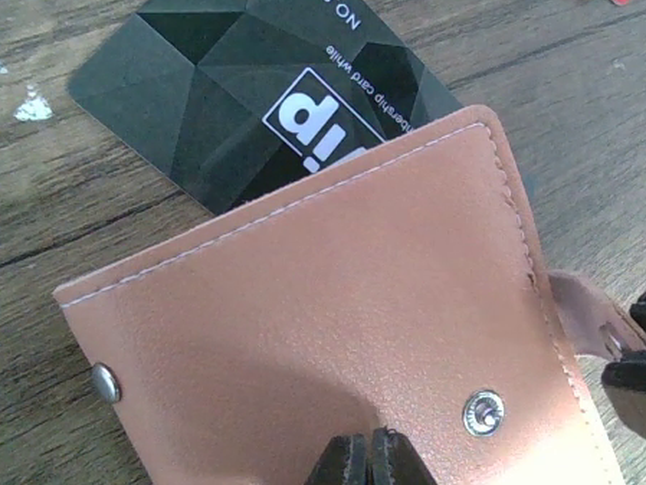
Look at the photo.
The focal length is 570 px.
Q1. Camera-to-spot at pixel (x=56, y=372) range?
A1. 0.096 meters

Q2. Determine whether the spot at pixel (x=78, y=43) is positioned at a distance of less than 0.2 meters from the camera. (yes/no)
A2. yes

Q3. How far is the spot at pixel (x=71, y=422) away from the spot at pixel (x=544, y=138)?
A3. 0.115 meters

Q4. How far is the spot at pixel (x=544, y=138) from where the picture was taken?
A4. 0.132 meters

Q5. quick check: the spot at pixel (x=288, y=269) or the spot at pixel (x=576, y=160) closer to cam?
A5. the spot at pixel (x=288, y=269)

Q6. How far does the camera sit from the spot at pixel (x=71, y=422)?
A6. 0.096 meters

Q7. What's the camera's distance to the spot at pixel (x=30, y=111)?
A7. 0.096 meters

